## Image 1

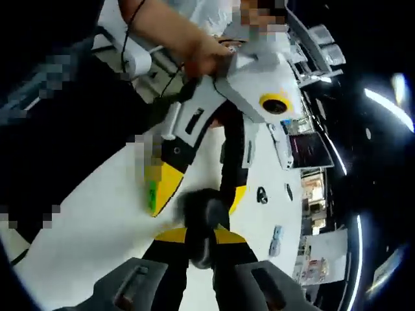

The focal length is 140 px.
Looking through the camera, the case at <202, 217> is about 12.0 cm away.
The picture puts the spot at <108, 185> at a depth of 9.3 cm.
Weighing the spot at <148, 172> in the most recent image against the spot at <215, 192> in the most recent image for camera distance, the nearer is the spot at <148, 172> in the most recent image.
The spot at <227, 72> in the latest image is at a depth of 9.5 cm.
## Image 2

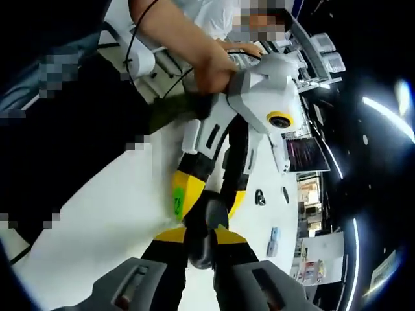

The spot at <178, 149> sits 15.5 cm from the camera.
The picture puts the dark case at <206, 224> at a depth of 12.3 cm.
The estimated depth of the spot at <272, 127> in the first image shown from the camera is 50.4 cm.
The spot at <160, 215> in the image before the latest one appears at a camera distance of 12.0 cm.
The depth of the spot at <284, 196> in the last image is 50.4 cm.
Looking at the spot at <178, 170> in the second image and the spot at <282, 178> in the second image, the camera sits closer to the spot at <178, 170> in the second image.
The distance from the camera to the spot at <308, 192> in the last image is 466.7 cm.
